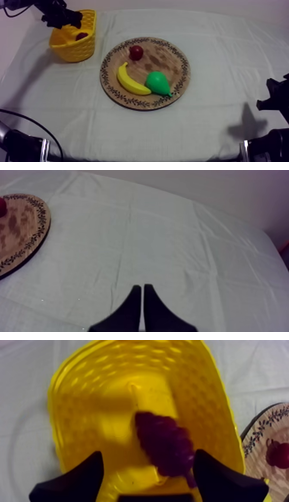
Question: Say which is nearer to the lens: the spot at column 90, row 435 or the spot at column 10, row 427.
Answer: The spot at column 90, row 435.

Question: Calculate the distance from the yellow basket near column 81, row 404 to the spot at column 43, row 424. Measure in cm. A rough figure will do.
Answer: About 12 cm.

Question: What's the depth of the spot at column 264, row 365 in this frame, in cm? A rough figure will do.
Answer: About 27 cm.

Question: Between the yellow basket near column 81, row 404 and the spot at column 117, row 394, which is nearer the lens?
Answer: The yellow basket near column 81, row 404.

Question: So how far away from us is the spot at column 20, row 412 in this picture, in cm? A rough figure will do.
Answer: About 28 cm.

Question: does the camera sit more than 10 cm from the spot at column 265, row 365
Yes or no?
Answer: Yes.

Question: Depth estimate for the spot at column 43, row 424, please. Measure in cm. A rough figure will do.
Answer: About 28 cm.

